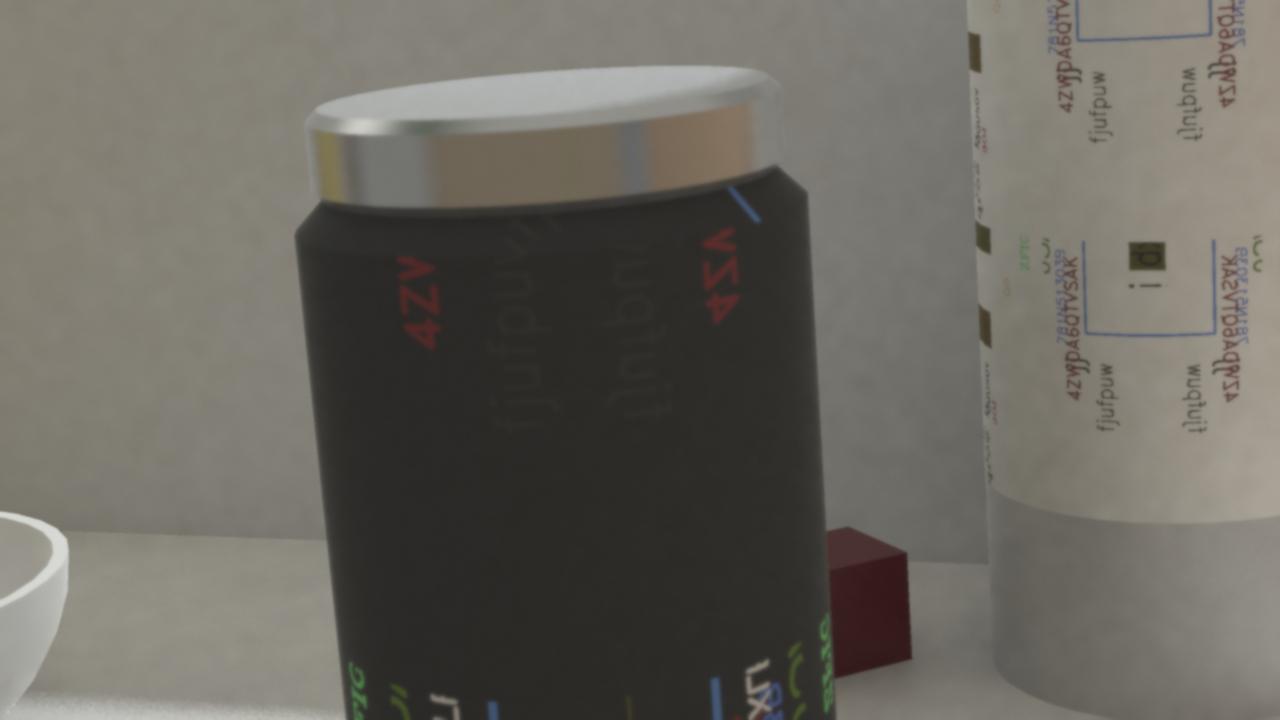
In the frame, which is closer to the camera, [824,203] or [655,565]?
[655,565]

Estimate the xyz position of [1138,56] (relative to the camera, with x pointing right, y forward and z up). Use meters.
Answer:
(0.089, 0.392, 0.054)

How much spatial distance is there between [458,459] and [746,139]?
6.7cm

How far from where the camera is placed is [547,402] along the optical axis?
1.077 feet

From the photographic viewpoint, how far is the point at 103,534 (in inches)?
23.57

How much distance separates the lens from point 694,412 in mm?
334

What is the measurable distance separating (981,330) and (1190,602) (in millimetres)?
68

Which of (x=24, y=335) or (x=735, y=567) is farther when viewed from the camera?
(x=24, y=335)

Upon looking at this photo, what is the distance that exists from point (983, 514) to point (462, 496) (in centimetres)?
21.3

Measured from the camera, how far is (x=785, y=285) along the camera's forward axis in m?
0.346

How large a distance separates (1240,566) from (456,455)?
162mm

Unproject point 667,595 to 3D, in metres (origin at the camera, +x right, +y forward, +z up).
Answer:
(0.004, 0.338, -0.036)

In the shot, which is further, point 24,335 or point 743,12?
point 24,335

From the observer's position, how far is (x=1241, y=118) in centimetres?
39.2

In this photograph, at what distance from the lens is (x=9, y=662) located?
1.370ft

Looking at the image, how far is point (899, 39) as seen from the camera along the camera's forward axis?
19.60 inches

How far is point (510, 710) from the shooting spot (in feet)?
1.117
